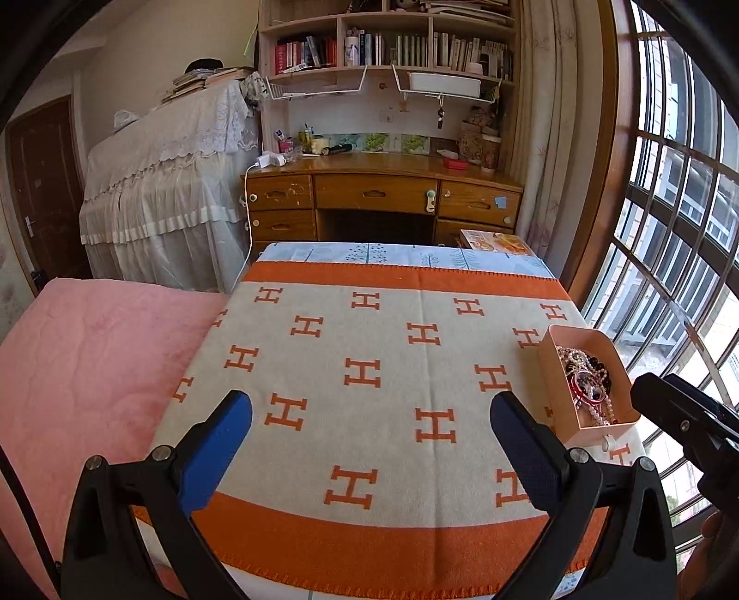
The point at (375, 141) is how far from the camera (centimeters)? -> The camera is 136 cm from the point at (375, 141).
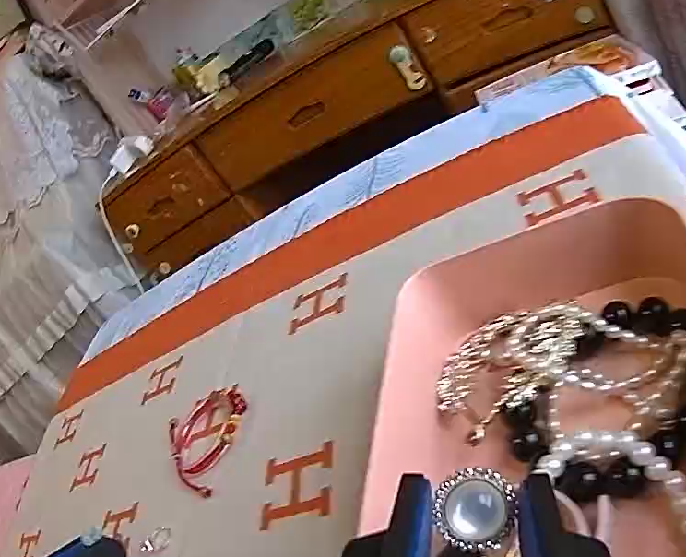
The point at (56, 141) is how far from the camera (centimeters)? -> The camera is 135 cm from the point at (56, 141).
